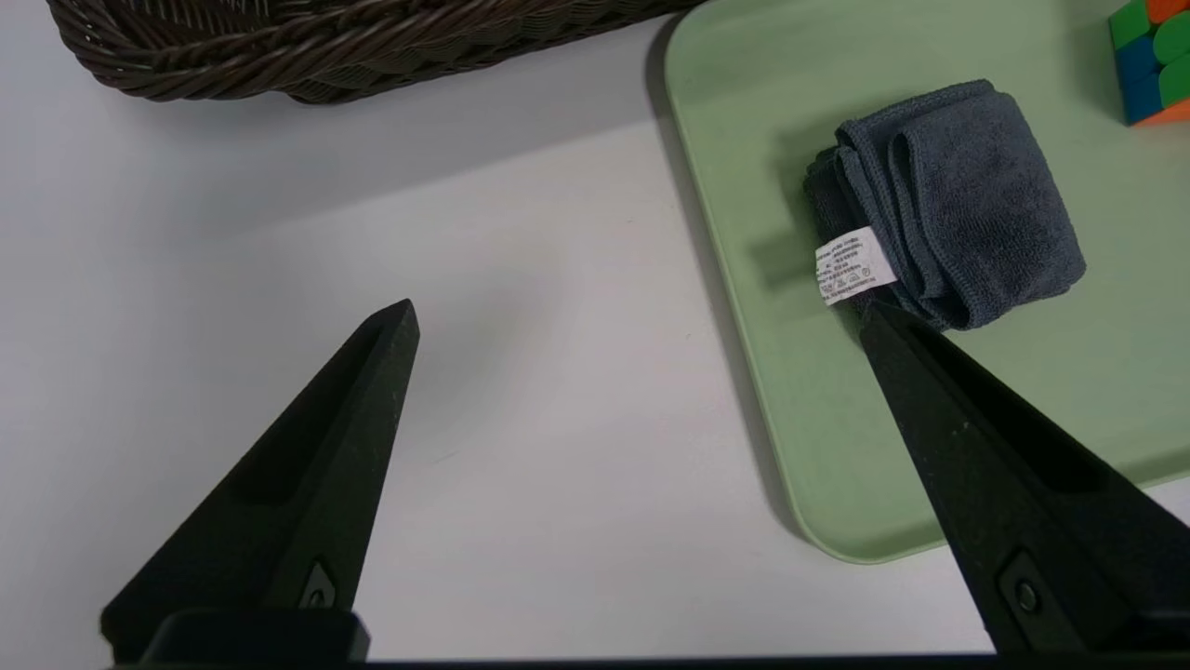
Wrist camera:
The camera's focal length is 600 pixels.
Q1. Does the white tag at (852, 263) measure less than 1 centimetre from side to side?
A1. Nope

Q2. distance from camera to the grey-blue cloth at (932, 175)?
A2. 23.8 centimetres

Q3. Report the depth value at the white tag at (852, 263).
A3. 24.8 centimetres

